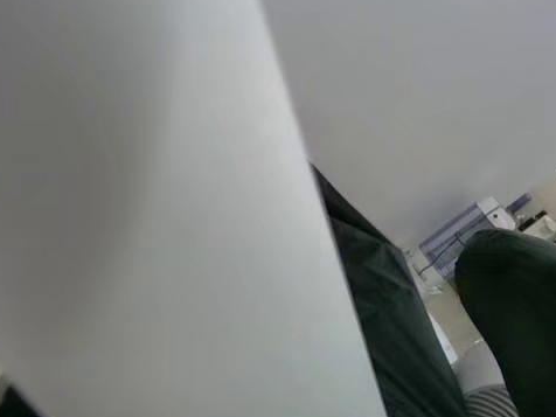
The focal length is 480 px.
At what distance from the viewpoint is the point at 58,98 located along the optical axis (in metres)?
0.06

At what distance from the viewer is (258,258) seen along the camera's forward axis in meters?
0.05

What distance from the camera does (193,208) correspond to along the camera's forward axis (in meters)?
0.05

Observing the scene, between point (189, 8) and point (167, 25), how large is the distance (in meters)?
0.01

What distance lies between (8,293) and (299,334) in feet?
0.17

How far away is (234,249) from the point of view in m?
0.05

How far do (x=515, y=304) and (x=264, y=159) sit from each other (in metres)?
0.05

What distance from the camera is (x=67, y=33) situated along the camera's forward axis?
0.211 feet

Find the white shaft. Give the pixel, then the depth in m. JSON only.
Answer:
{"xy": [144, 241], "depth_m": 0.047}

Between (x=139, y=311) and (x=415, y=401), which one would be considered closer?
(x=139, y=311)

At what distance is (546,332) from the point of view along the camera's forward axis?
70 millimetres

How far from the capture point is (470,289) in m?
0.09

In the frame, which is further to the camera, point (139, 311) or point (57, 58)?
point (57, 58)

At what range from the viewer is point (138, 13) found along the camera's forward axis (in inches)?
2.63

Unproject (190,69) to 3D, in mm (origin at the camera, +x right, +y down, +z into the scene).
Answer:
(-9, -15, 52)

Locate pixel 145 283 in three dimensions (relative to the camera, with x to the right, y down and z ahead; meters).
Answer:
(-0.013, 0.008, 0.048)
